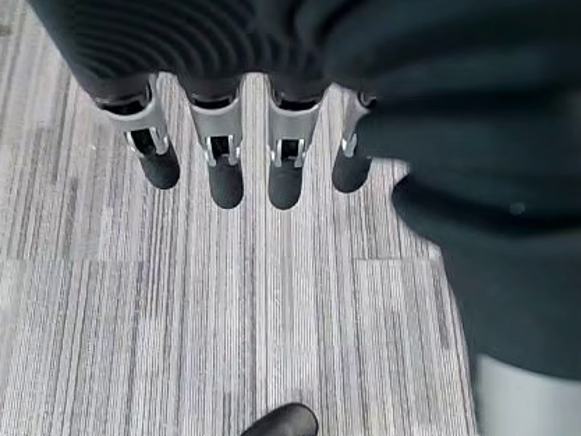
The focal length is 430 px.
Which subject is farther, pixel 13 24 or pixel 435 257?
pixel 13 24

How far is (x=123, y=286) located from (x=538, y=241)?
58.8 centimetres

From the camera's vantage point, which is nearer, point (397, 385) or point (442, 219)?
point (442, 219)

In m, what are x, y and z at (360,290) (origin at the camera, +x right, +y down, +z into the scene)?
(0.096, 0.100, 0.597)

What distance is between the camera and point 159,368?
0.54 metres

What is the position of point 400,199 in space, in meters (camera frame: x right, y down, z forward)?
(0.021, -0.003, 0.084)

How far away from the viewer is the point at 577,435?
0.08 m

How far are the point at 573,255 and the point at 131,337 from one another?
0.57 m

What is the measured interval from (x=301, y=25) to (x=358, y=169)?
93 mm

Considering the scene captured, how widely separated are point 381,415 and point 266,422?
0.477 feet

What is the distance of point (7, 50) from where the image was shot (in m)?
0.71

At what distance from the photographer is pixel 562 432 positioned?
0.276 ft

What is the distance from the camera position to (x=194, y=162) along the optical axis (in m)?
0.66

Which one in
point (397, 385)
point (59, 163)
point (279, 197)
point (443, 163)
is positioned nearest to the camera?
point (443, 163)

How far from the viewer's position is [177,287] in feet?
1.92

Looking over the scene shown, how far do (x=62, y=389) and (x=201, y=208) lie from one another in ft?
1.00

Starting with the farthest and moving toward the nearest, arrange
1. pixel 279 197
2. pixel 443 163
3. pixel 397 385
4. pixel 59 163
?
pixel 59 163 → pixel 397 385 → pixel 279 197 → pixel 443 163

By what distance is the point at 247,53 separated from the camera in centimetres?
8.2

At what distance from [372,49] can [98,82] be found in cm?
6.0

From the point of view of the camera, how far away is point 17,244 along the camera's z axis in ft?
1.94

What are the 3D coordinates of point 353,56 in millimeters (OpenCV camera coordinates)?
(9, -24, 68)

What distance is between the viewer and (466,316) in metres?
0.09

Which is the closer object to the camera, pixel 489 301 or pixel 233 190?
pixel 489 301
